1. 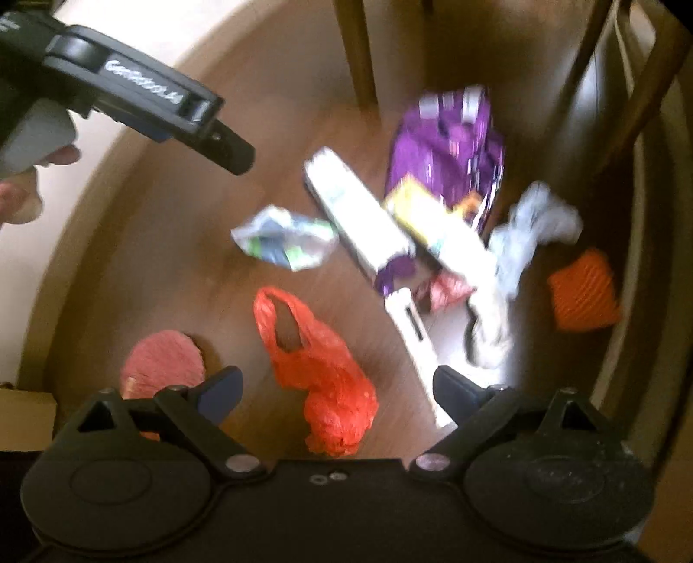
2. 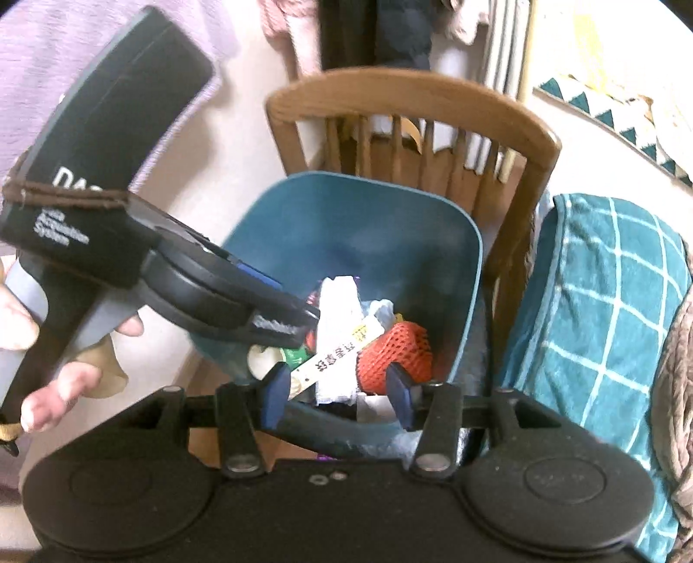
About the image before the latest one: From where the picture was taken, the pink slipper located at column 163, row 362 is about 35.5 centimetres away.
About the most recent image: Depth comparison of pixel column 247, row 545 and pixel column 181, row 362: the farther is pixel column 181, row 362.
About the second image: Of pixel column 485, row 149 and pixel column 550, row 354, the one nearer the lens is pixel column 550, row 354.
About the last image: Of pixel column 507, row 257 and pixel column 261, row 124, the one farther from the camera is pixel column 261, row 124.
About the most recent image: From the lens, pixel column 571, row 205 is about 47.2 centimetres away.
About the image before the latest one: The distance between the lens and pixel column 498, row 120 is 39.3 centimetres.
